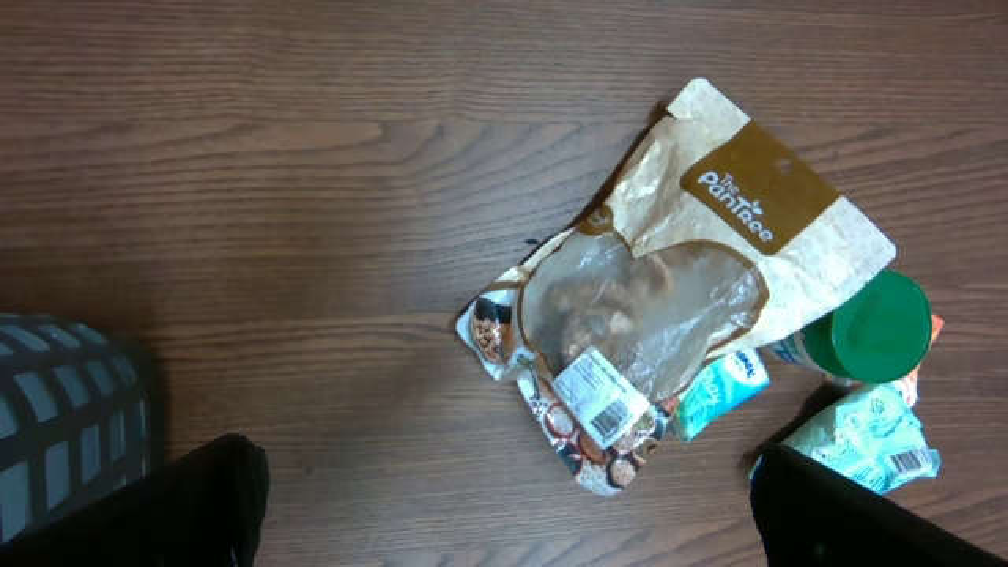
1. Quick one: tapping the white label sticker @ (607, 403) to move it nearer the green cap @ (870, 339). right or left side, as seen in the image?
left
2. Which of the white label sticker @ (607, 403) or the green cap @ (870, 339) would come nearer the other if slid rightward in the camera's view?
the white label sticker
